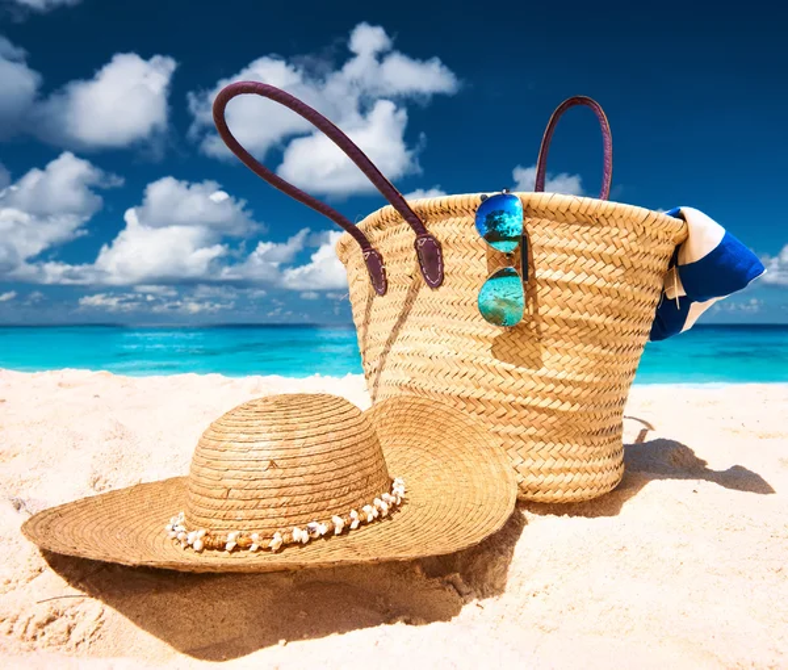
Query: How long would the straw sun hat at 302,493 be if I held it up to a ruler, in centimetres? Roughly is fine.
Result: 45 centimetres
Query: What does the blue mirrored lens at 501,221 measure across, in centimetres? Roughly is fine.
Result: 6 centimetres
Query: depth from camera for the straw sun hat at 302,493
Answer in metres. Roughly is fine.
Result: 0.68 metres
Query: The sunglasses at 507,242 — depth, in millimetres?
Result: 778 millimetres
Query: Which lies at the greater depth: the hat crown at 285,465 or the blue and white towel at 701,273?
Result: The blue and white towel
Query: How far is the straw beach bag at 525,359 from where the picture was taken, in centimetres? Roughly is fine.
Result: 82 centimetres
